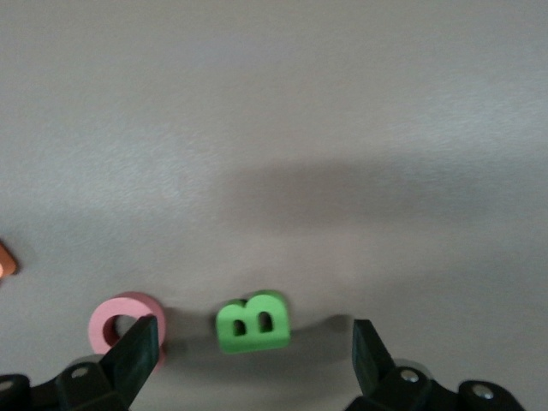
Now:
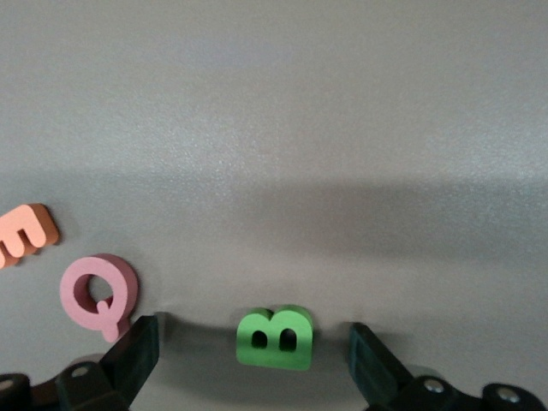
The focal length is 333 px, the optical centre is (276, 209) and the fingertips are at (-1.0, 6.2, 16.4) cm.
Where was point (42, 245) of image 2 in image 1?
[1, 276]
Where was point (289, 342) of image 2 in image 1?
[266, 323]
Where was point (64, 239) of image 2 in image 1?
[22, 267]
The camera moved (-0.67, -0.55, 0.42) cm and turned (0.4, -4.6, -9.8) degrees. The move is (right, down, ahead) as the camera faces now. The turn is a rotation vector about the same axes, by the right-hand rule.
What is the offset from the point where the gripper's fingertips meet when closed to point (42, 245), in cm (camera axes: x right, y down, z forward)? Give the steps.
Match in image 1: (1, 276)
Lens distortion: small
Corrected for the turn = (1, 276) rotated by (-0.4, 4.6, 9.8) degrees = (36, 232)
Shift in y = 232 − 245 = -13 px
Pixels from centre = 232 − 209 = 23 px
Depth = (focal length × move down − pixels from centre × move ahead) / shift = (333 × (-0.55) − 23 × 0.42) / (-13) = (-183.15 − 9.66) / (-13) = -192.81 / (-13) = 14.8 cm
Right of the camera = (x − centre x) × depth / focal length = (42 − 276) × 14.8 / 333 = -10.4 cm
Down from the camera = (y − centre y) × depth / focal length = (245 − 209) × 14.8 / 333 = 1.6 cm
From the fingertips = (right, down, depth) − fingertips = (-10.4, 1.6, 14.8) − (-1.0, 6.2, 16.4) = (-9.4, -4.6, -1.6) cm
Between the fingers? no
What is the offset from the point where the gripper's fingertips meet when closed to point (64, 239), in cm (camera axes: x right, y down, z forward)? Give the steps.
Match in image 1: (22, 267)
Lens distortion: small
Corrected for the turn = (22, 267) rotated by (-0.4, 4.6, 9.8) degrees = (56, 227)
Shift in y = 227 − 239 = -12 px
Pixels from centre = 227 − 209 = 18 px
Depth = (focal length × move down − pixels from centre × move ahead) / shift = (333 × (-0.55) − 18 × 0.42) / (-12) = (-183.15 − 7.56) / (-12) = -190.71 / (-12) = 15.9 cm
Right of the camera = (x − centre x) × depth / focal length = (64 − 276) × 15.9 / 333 = -10.1 cm
Down from the camera = (y − centre y) × depth / focal length = (239 − 209) × 15.9 / 333 = 1.4 cm
From the fingertips = (right, down, depth) − fingertips = (-10.1, 1.4, 15.9) − (-1.0, 6.2, 16.4) = (-9.1, -4.8, -0.5) cm
Between the fingers? no
